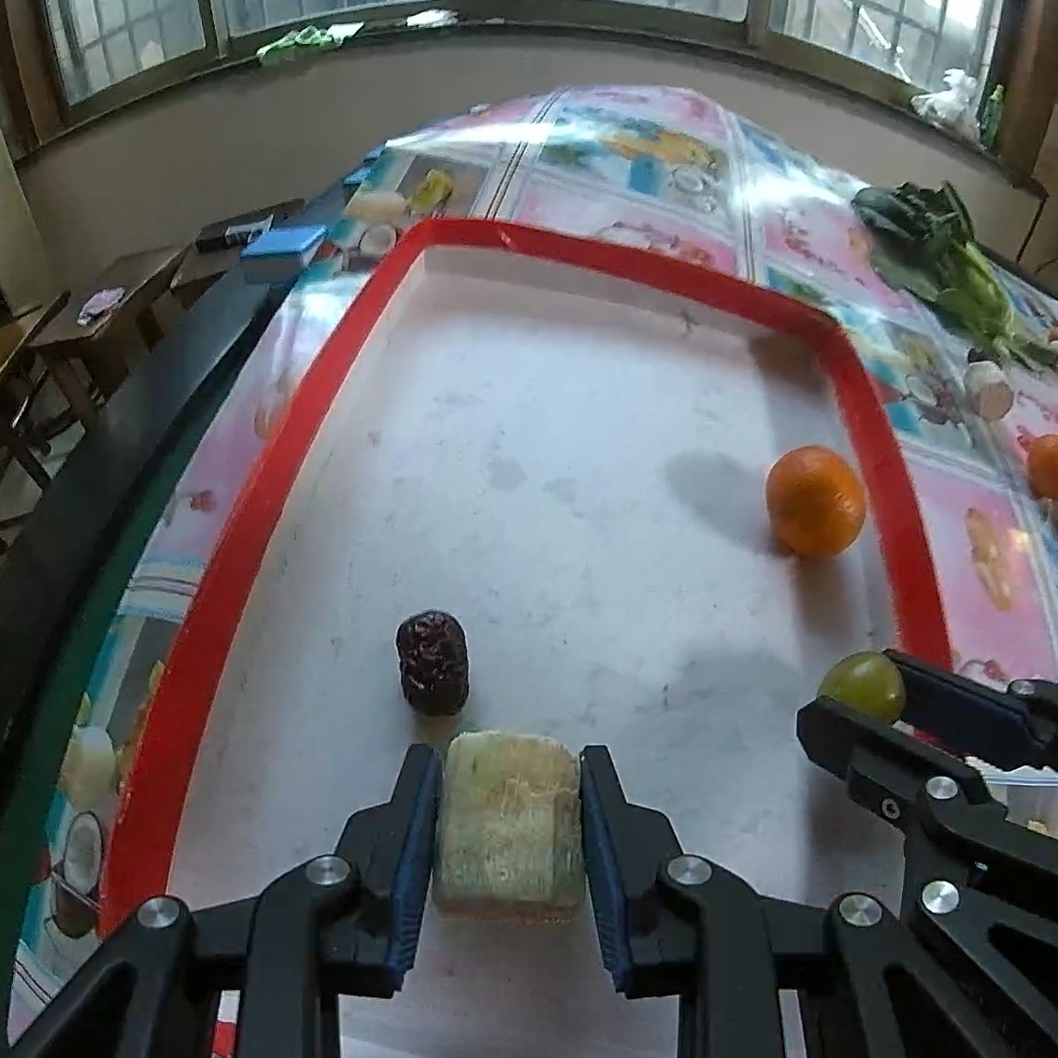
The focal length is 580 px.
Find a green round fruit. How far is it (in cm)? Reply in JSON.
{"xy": [862, 686], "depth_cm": 11.8}
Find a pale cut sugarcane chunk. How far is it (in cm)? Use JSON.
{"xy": [509, 829], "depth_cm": 8.8}
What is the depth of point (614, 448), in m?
0.184
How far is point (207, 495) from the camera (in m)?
0.174
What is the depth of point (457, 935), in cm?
11.7
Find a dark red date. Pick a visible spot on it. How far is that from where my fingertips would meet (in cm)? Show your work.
Where the fingertips would meet: at (506, 762), depth ≈ 13.1 cm
Dark red date: at (433, 659), depth ≈ 13.0 cm
Ahead = object depth − fingertip depth = 13.0 − 13.1 = -0.1 cm
Right of the fingertips ≈ -1.7 cm
Down from the fingertips ≈ -2.4 cm
Total distance = √(ahead² + right² + down²) = √((-0.1)² + (-1.7)² + (-2.4)²) = 2.9 cm
